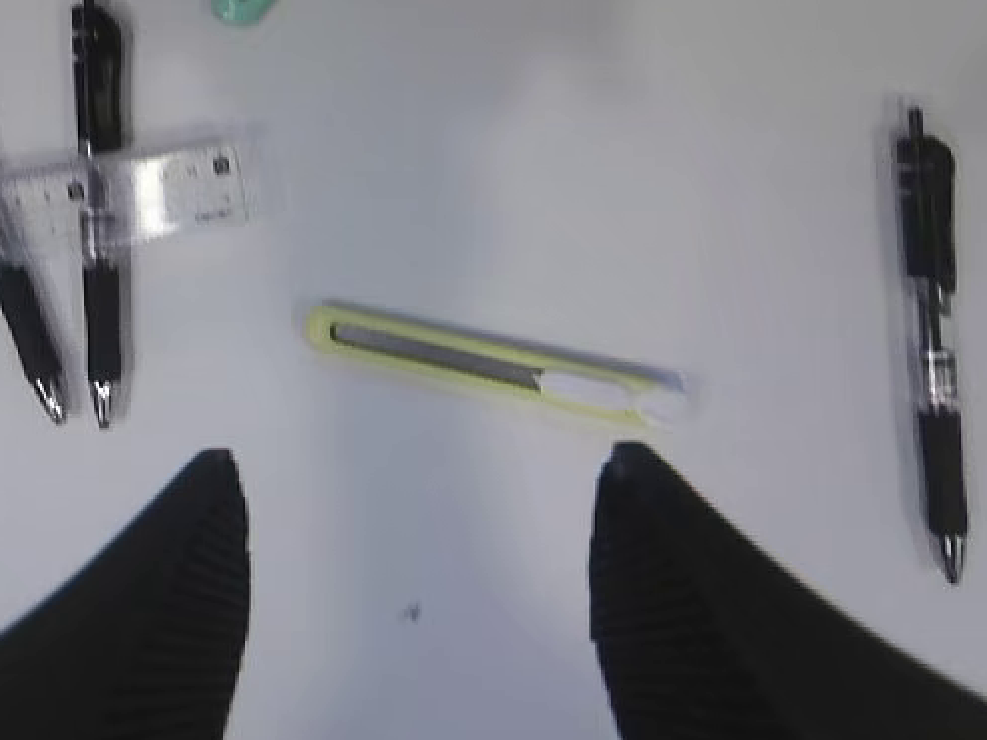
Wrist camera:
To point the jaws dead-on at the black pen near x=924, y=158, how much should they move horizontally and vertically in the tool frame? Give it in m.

Right by 0.160 m, down by 0.020 m

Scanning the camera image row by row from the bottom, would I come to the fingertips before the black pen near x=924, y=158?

Yes

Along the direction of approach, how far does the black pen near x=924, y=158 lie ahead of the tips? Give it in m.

0.185 m

